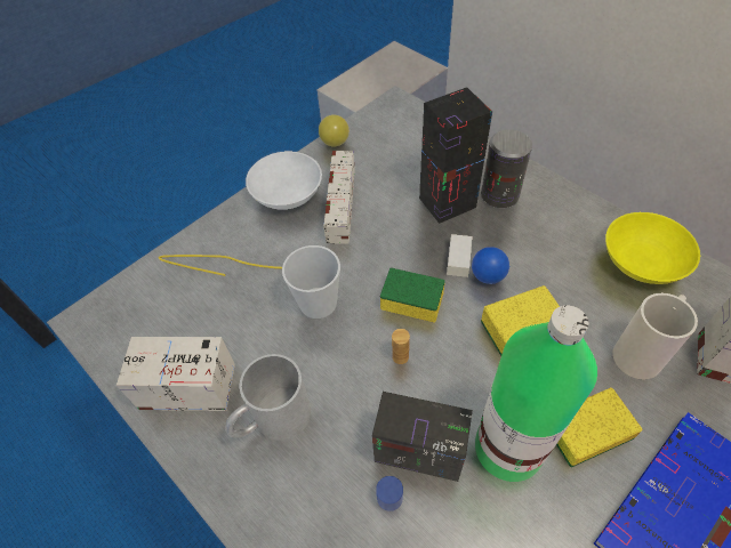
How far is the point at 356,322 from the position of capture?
33.21 inches

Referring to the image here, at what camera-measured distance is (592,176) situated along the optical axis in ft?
3.959

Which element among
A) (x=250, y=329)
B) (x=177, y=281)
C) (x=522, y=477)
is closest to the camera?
(x=522, y=477)

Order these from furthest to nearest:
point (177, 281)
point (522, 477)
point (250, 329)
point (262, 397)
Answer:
point (177, 281)
point (250, 329)
point (262, 397)
point (522, 477)

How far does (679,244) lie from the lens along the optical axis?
87.7cm

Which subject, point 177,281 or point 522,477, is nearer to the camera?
point 522,477

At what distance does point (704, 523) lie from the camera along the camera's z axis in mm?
646

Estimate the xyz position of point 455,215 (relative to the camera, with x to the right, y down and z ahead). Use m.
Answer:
(0.152, -0.100, 0.954)

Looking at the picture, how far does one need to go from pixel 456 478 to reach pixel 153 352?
1.376 ft

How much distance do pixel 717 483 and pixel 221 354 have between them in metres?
0.632

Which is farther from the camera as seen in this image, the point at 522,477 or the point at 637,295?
the point at 637,295

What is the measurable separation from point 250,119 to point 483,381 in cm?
211.9

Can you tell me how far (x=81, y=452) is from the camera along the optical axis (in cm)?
169.1

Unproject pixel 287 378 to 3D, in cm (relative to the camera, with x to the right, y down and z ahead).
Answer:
(-10.5, 14.0, 75.5)

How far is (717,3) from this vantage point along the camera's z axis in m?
0.842

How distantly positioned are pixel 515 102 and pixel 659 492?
0.851m

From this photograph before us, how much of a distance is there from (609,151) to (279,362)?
0.818 meters

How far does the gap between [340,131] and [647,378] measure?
2.127ft

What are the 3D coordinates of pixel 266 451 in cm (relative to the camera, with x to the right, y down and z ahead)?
(-12.9, 23.2, 73.4)

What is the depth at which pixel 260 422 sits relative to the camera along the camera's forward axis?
70.3 cm

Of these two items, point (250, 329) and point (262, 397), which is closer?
point (262, 397)

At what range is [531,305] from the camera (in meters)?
0.800

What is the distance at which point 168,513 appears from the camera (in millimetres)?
1578
